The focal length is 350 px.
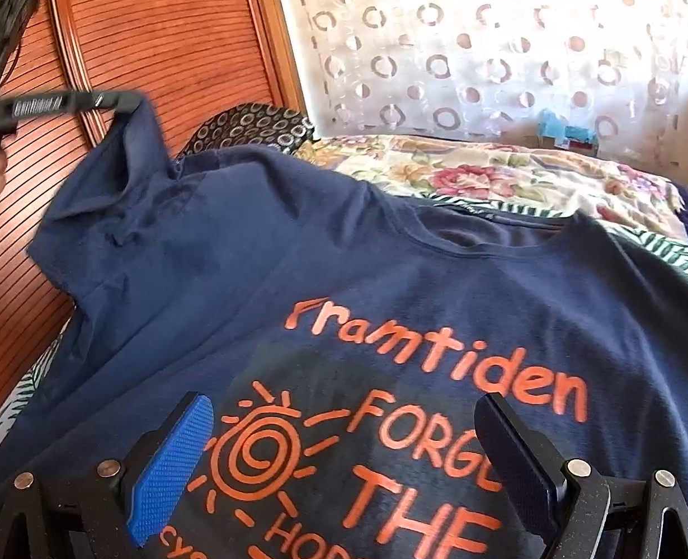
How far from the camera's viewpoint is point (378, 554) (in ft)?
0.388

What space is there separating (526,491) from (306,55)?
2.351 metres

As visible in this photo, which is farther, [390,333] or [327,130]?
[327,130]

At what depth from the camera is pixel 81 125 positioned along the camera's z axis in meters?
0.588

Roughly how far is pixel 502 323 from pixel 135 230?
0.974ft

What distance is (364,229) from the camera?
0.318 metres

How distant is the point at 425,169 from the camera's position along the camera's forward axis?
106.9cm

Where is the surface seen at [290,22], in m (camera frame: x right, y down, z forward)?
(-0.336, -1.629, 1.757)

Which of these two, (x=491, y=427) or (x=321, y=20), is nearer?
(x=491, y=427)

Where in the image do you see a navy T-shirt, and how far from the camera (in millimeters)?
(402, 277), 262 millimeters

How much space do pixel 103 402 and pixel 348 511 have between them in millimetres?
204

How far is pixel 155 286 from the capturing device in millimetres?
270

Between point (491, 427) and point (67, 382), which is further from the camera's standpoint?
point (67, 382)

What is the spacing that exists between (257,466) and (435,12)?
2023mm

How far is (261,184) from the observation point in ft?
1.082

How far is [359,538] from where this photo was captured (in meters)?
0.126

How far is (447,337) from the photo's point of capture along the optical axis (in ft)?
0.693

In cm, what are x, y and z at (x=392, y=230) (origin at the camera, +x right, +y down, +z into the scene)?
(4.3, -4.4, 31.2)
